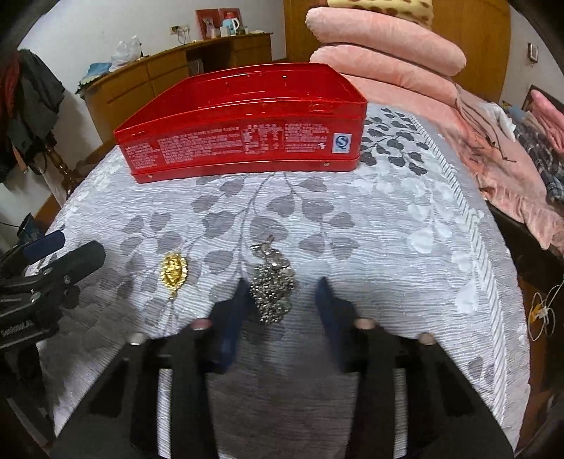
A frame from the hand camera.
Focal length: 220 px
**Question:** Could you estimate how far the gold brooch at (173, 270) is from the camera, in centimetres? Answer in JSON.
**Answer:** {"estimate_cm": 13.1}

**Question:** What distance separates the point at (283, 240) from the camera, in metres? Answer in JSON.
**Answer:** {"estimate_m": 0.148}

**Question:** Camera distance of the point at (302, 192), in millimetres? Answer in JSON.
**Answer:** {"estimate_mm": 177}

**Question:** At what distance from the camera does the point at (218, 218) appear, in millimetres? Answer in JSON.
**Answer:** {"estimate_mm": 163}

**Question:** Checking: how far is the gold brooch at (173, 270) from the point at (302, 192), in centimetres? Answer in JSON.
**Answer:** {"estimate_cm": 11.6}

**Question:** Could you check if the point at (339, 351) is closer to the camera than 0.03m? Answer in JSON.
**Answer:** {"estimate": false}

